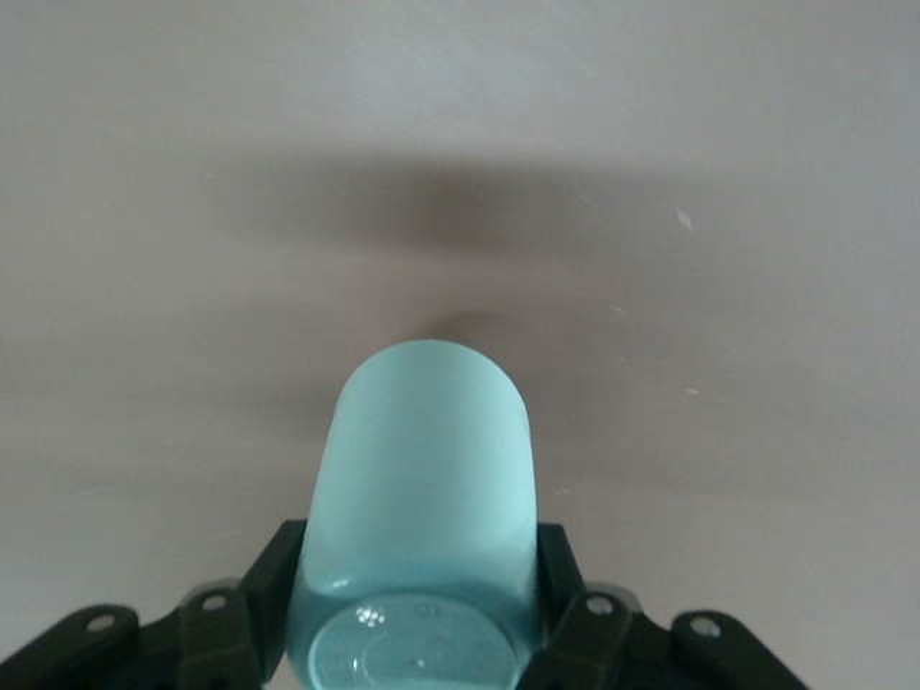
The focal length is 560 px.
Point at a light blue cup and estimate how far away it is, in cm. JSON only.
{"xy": [413, 597], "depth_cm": 11.8}
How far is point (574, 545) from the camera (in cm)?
29.0
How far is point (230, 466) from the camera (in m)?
0.27
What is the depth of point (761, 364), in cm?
24.8
